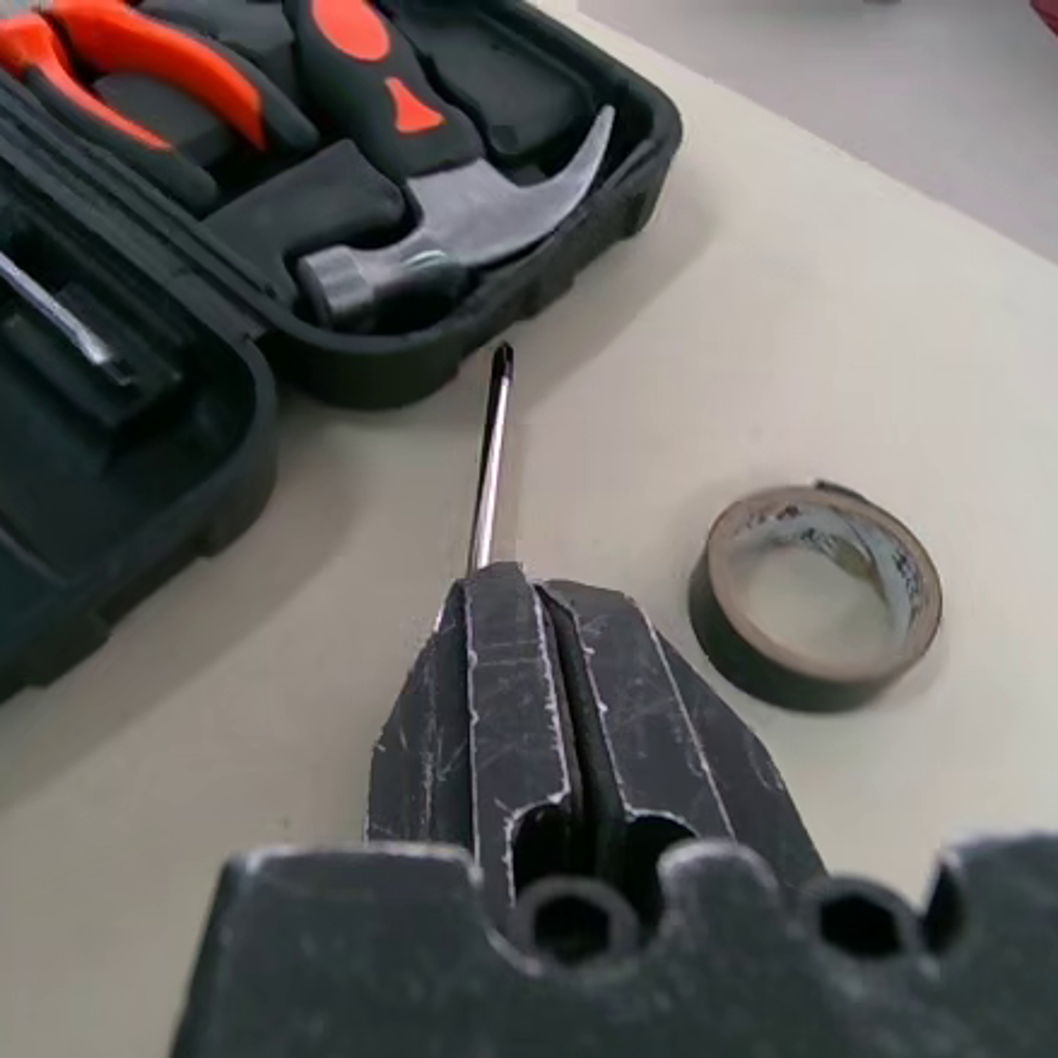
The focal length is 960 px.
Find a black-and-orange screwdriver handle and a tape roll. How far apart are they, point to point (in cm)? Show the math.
Black-and-orange screwdriver handle: pixel (362, 71), depth ≈ 26.7 cm
Tape roll: pixel (827, 519), depth ≈ 20.9 cm
Gap across the image ≈ 16.8 cm
Depth gap = 26.7 - 20.9 = 5.8 cm
Straight-line distance = sqrt(gap across the image^2 + depth gap^2) = sqrt(16.8^2 + 5.8^2) = 17.8 cm
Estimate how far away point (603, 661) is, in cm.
7.5
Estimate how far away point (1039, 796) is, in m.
0.190
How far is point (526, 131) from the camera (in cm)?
26.9
